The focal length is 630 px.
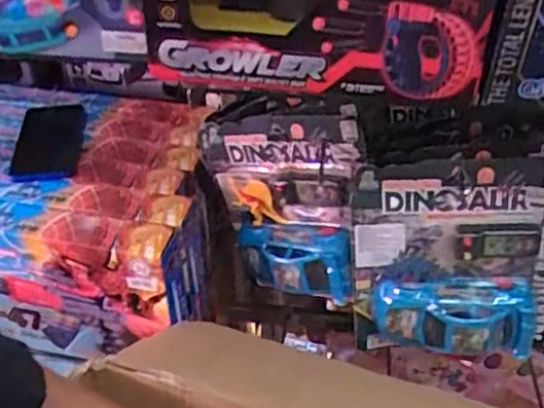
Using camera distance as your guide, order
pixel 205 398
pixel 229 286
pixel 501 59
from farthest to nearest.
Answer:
1. pixel 229 286
2. pixel 205 398
3. pixel 501 59

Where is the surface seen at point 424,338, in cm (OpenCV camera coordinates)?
(15.3, 13.6, 63.6)

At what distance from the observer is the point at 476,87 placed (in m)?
0.468

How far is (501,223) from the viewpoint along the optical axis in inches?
23.68

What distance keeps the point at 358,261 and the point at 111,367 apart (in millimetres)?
260

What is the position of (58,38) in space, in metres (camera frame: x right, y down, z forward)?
(-0.172, -0.133, 0.511)

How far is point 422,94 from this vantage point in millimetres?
481

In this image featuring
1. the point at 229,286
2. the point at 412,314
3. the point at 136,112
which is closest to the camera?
the point at 412,314

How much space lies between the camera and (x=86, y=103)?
867mm

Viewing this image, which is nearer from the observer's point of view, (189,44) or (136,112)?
(189,44)

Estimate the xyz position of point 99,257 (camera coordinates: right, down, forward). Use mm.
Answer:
(-179, 55, 656)

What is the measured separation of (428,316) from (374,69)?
0.272m

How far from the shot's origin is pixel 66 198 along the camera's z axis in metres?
0.709

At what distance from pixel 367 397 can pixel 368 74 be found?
322 millimetres

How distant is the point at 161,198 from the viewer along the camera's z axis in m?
0.712

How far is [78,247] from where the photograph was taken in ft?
2.150

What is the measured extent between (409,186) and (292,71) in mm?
187

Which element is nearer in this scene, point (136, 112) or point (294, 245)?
point (294, 245)

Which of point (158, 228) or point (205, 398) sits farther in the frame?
point (158, 228)

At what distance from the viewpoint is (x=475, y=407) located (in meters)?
0.623

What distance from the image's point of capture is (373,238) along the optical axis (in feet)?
2.057

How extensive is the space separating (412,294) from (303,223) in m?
0.137

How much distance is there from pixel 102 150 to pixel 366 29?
0.431 meters
